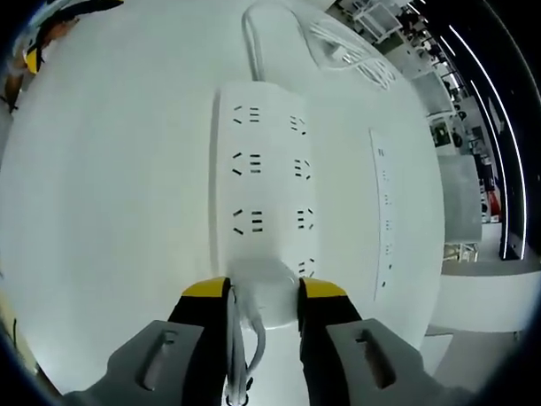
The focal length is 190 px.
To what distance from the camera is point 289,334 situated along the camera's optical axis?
0.178m

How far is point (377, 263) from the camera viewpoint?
0.257m

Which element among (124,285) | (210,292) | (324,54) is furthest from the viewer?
(324,54)

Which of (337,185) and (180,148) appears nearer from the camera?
(180,148)

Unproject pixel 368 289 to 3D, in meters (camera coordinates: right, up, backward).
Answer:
(0.157, -0.138, -0.245)

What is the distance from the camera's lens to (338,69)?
0.259 metres

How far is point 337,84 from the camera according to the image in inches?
9.96

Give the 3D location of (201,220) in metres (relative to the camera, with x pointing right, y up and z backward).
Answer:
(-0.059, -0.015, -0.151)

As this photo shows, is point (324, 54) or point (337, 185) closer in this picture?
point (337, 185)

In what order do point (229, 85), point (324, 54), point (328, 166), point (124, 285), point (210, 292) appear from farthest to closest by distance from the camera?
point (324, 54) > point (328, 166) > point (229, 85) > point (124, 285) > point (210, 292)

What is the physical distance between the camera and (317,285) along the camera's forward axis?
0.099m

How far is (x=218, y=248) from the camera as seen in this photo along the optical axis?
0.510ft

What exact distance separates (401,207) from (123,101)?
0.461 m

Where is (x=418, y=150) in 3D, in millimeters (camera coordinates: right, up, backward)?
(443, 152, -410)

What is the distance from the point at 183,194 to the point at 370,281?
0.286m

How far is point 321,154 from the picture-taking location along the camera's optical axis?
0.214 m

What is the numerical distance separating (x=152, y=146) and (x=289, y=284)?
0.154 metres

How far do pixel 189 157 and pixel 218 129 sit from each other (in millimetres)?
36

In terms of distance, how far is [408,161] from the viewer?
1.153ft

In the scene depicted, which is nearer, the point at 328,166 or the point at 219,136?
the point at 219,136

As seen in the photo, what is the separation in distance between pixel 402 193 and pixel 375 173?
0.112m

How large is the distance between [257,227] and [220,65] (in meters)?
0.186

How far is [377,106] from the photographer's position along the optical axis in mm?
309
